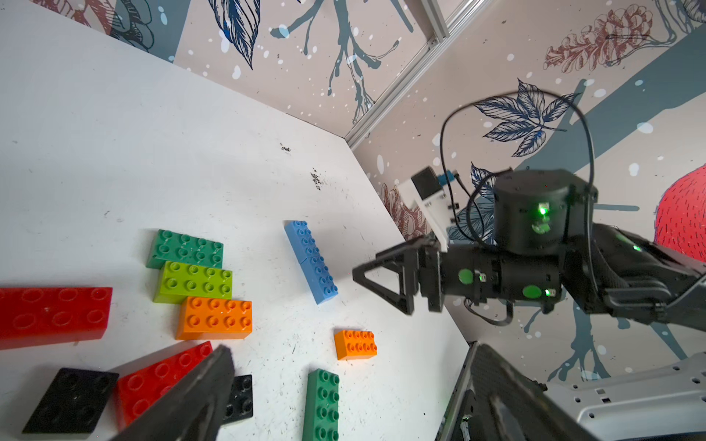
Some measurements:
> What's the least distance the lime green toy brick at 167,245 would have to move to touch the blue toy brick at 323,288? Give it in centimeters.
12.6
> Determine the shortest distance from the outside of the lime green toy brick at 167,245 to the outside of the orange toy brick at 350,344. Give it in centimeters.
17.8
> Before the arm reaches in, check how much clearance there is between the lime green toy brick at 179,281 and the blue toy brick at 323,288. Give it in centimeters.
12.3
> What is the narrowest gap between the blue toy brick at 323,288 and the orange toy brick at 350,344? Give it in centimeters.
4.5
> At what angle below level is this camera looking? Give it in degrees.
27
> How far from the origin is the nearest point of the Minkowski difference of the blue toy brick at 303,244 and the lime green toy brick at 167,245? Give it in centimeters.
12.4
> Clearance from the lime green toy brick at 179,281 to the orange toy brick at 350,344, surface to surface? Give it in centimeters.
15.7
